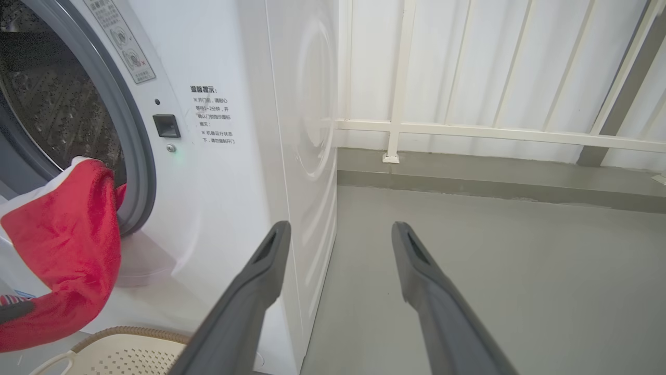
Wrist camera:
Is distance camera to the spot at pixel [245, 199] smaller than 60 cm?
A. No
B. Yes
B
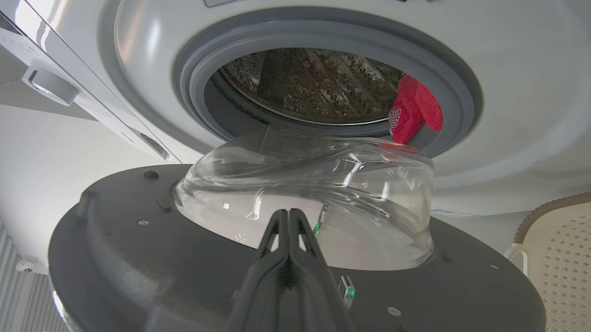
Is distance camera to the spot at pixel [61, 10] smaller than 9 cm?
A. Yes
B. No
B
